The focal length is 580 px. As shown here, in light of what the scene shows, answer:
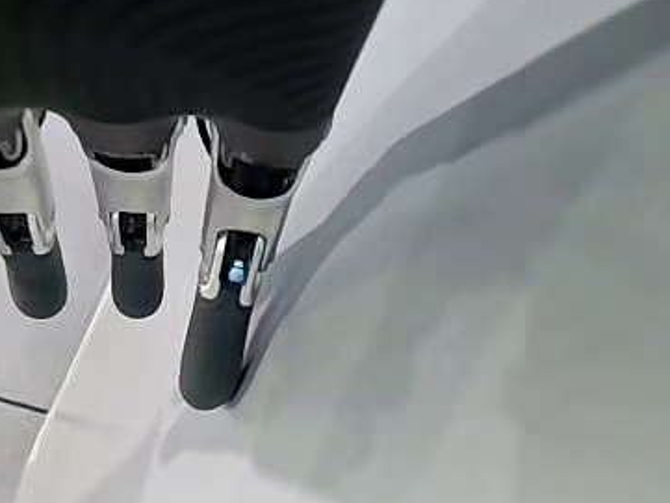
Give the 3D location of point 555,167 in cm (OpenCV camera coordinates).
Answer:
(2.9, -1.1, 8.5)

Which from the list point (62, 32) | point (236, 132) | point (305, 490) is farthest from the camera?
point (305, 490)

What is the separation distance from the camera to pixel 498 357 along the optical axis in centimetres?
7.7

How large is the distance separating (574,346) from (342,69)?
0.134ft

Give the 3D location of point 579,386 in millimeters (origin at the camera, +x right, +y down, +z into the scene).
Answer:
(27, 15, 69)

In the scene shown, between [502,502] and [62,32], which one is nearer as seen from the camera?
[62,32]

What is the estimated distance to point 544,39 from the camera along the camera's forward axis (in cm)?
10.0

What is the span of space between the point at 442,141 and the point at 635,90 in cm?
2.9

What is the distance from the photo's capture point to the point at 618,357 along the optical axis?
0.07m

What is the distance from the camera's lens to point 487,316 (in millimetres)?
81

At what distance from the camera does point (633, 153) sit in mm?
79

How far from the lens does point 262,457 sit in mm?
111

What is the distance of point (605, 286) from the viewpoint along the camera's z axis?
73 millimetres

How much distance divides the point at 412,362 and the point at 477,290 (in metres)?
0.01

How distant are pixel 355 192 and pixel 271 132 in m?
0.05

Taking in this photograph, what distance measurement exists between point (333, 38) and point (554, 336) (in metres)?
0.04

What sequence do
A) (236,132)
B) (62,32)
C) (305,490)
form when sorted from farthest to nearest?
(305,490) > (236,132) > (62,32)

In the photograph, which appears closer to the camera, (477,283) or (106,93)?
(106,93)

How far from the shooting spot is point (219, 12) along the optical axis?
53mm

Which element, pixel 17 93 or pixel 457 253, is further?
pixel 457 253

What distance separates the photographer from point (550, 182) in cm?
8.5

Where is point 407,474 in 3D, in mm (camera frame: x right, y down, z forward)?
(10, 31, 82)

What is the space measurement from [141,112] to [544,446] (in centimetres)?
5.9
